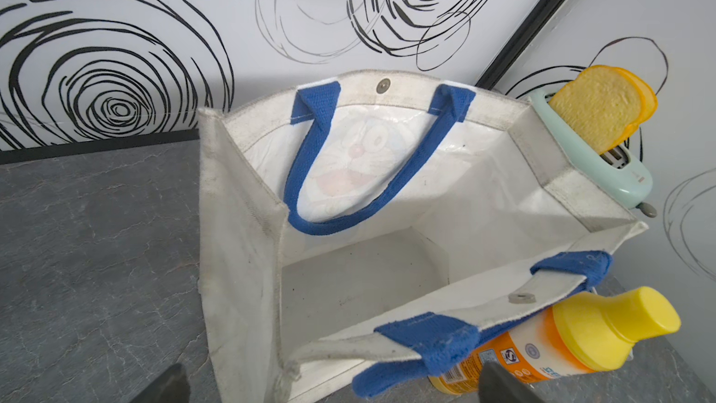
the shopping bag at <444, 188> sideways distance from gripper:
right by 5.5 inches
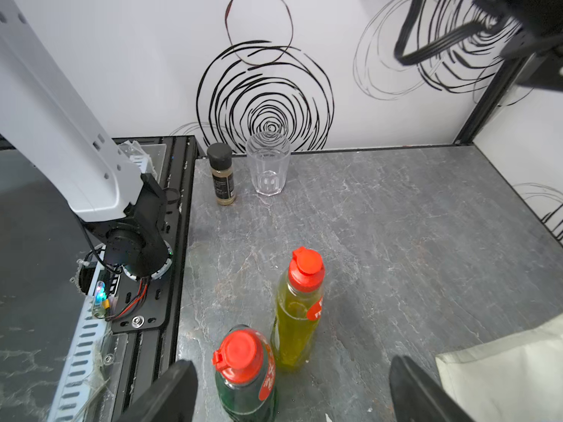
the spice jar at <222, 174> sideways distance from gripper:
left by 4.9 inches
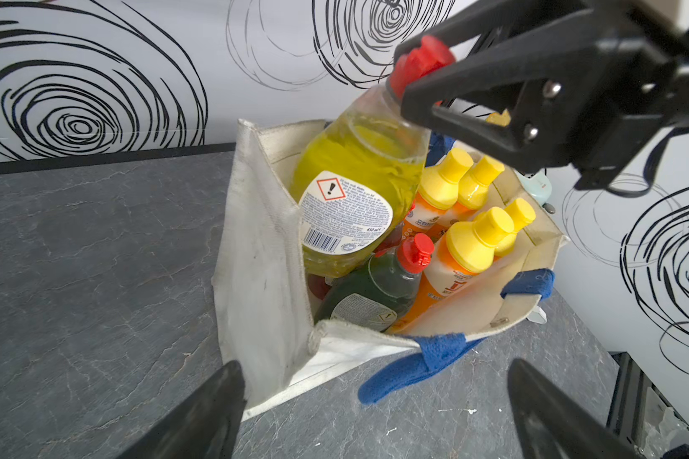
the yellow dish soap bottle at <359, 183> sideways distance from gripper:
left by 0.4 inches
